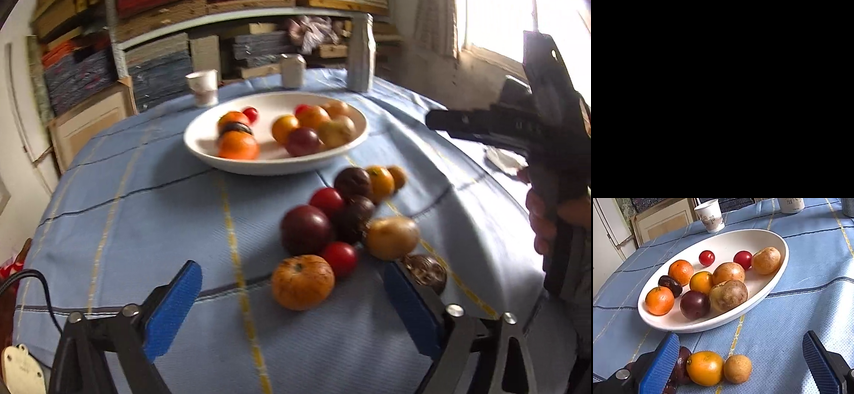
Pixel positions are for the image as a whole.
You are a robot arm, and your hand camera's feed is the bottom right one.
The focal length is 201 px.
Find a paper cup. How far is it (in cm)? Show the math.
Position in the image: (710, 215)
Edges: (701, 221), (721, 212)
Span in pixels = √((721 - 701)² + (221 - 212)²) = 22 px
Real span ≈ 6.1 cm
Depth = focal length × real span / span in pixels = 201 × 6.1 / 22 = 55.7 cm
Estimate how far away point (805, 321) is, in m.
0.211
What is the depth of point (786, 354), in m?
0.187
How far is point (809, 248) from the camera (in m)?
0.324
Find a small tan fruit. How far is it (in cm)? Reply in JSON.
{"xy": [738, 369], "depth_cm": 16.9}
